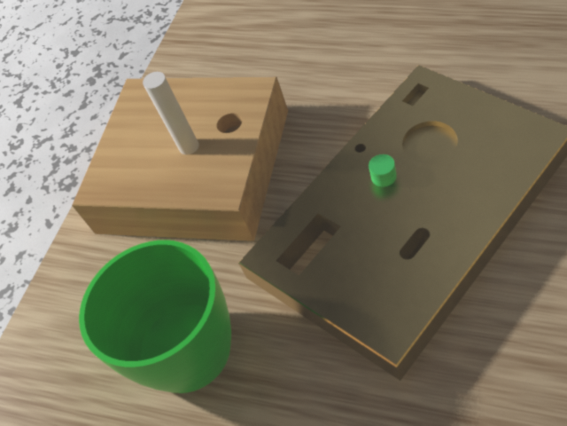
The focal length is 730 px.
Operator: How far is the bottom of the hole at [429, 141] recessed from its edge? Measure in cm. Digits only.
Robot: 0.3
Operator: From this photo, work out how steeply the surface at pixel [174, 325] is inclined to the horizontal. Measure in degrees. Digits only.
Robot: 0
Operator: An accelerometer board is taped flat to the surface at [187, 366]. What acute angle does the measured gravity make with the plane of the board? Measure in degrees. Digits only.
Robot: 5
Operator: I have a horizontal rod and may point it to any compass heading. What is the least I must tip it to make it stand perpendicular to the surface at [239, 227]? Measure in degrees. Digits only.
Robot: 0
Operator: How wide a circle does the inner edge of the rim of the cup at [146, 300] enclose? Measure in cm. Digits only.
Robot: 5.0
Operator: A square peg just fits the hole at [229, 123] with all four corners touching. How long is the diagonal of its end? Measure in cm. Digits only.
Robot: 1.3
